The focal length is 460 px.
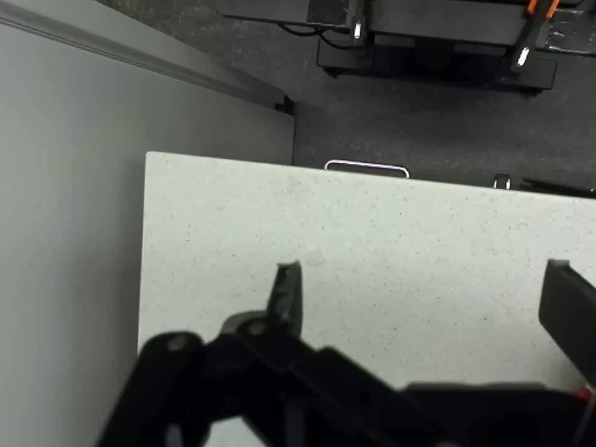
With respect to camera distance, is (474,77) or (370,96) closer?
(474,77)

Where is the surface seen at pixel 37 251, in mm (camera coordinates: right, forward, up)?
(-293, 539, -32)

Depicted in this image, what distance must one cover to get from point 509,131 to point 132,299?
110.3 cm

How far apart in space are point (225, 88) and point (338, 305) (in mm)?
645

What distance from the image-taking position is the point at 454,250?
0.439m

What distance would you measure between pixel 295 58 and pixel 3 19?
101.3 centimetres

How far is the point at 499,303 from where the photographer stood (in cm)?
43.3

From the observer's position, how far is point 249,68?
4.780ft

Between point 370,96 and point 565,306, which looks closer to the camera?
point 565,306

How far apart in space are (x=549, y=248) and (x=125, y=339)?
584mm

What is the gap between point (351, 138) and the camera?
140.3cm

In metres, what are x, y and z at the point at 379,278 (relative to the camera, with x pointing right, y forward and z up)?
(0.084, 0.465, -0.057)

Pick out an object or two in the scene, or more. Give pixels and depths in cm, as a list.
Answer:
- grey wall (44,218): 54.4 cm

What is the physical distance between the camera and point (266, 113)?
119.8cm

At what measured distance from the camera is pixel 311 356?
0.319 feet

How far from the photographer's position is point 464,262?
1.436 feet

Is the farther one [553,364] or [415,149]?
[415,149]

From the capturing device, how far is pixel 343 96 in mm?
1392
